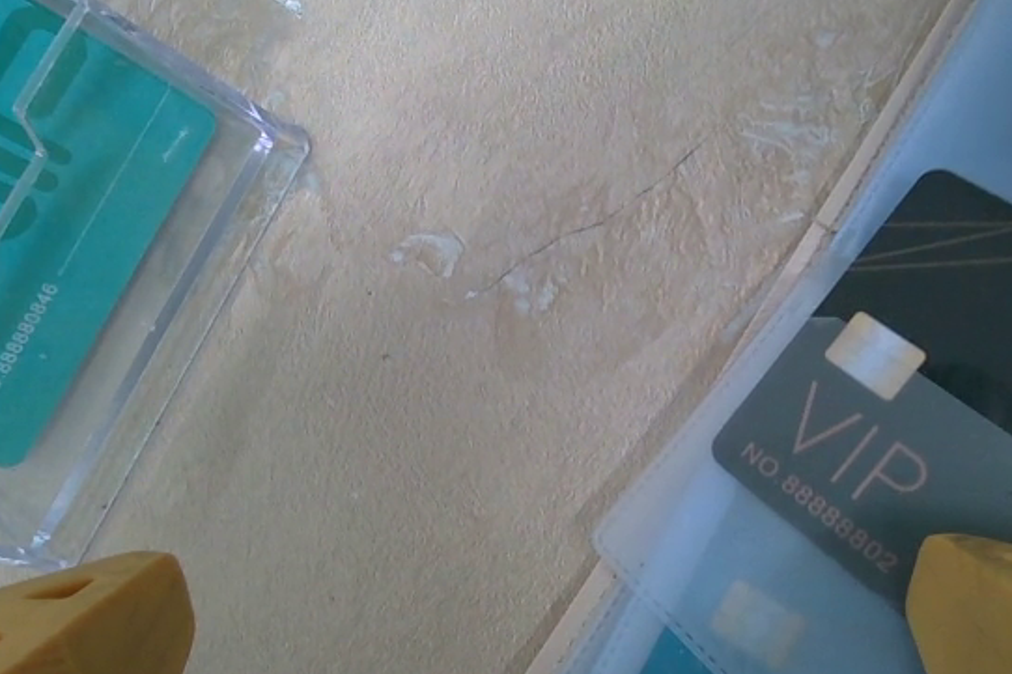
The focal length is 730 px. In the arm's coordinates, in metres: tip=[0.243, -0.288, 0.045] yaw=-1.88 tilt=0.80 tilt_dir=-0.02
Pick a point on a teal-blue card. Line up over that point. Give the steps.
Teal-blue card: at (126, 137)
Where the gripper would land: (590, 565)
Offset right in the picture ≈ -0.092 m
Offset up in the picture ≈ 0.082 m
Picture right, in the arm's axes = (cos(yaw), sin(yaw)) = (cos(-1.88), sin(-1.88)) = (-0.304, -0.953)
Picture up, in the arm's axes = (-sin(yaw), cos(yaw)) = (0.953, -0.304)
Move = offset right · picture right + offset up · picture up = -0.092 · (-0.304, -0.953) + 0.082 · (0.953, -0.304) = (0.106, 0.063) m
New position = tip + move = (0.243, -0.288) + (0.106, 0.063) = (0.349, -0.225) m
Distance to move = √(0.106² + 0.063²) = 0.123 m
Lined up before the move (within 0.02 m)? 0.123 ≥ 0.02, so no
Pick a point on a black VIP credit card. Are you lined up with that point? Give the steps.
Black VIP credit card: at (956, 393)
Where the gripper would land: (590, 565)
Offset right in the picture ≈ 0.055 m
Offset up in the picture ≈ 0.024 m
Picture right, in the arm's axes = (cos(yaw), sin(yaw)) = (cos(-1.88), sin(-1.88)) = (-0.304, -0.953)
Picture up, in the arm's axes = (-sin(yaw), cos(yaw)) = (0.953, -0.304)
Move = offset right · picture right + offset up · picture up = 0.055 · (-0.304, -0.953) + 0.024 · (0.953, -0.304) = (0.006, -0.060) m
New position = tip + move = (0.243, -0.288) + (0.006, -0.060) = (0.249, -0.348) m
Distance to move = √(0.006² + (-0.060)²) = 0.060 m
Lined up (within 0.02 m)? 0.060 ≥ 0.02, so no
